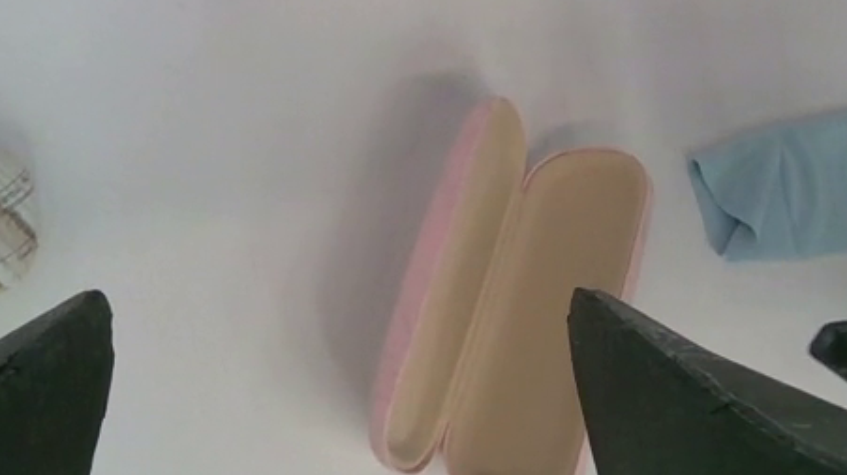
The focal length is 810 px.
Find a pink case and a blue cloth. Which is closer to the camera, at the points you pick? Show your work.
Pink case: pixel (536, 235), depth ≈ 36.1 cm
Blue cloth: pixel (806, 188), depth ≈ 41.7 cm
Comparison: 36.1 < 41.7
Answer: pink case
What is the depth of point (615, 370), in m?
0.125
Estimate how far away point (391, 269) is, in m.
0.358
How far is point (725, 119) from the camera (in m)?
0.416
